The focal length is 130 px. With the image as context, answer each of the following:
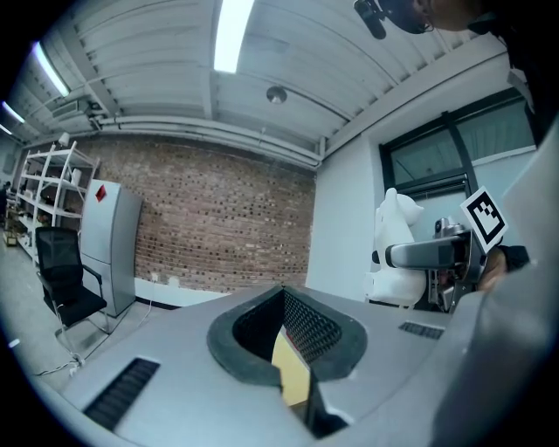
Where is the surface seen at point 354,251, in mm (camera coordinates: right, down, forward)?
(874, 379, 1494)

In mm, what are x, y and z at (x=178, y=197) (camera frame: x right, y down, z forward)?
(-1540, -347, 1622)

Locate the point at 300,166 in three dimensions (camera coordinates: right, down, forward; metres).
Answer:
(0.337, -1.067, 2.425)

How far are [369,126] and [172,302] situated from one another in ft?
12.420

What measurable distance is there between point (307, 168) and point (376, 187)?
1.441 m

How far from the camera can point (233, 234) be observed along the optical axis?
1905 mm

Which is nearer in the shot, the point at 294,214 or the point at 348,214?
the point at 348,214

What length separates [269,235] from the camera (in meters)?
2.116

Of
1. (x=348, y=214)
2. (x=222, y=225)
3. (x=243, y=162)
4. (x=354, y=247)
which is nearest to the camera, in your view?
(x=354, y=247)

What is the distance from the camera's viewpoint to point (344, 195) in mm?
1787

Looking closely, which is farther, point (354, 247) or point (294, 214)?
point (294, 214)

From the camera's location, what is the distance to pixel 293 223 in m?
2.295

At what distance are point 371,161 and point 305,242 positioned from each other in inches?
64.89

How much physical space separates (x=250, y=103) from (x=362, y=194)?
199.1cm

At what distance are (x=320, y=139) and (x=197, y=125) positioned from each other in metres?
1.983

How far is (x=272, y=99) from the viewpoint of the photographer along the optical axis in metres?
1.030

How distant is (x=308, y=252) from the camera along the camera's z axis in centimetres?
237.6

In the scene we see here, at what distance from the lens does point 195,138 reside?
67.37 inches

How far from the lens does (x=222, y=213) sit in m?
1.859

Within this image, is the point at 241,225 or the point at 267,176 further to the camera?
the point at 267,176

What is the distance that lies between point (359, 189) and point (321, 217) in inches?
32.39

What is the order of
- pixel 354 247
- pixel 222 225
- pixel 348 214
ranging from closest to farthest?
pixel 354 247, pixel 348 214, pixel 222 225

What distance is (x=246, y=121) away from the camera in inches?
72.19
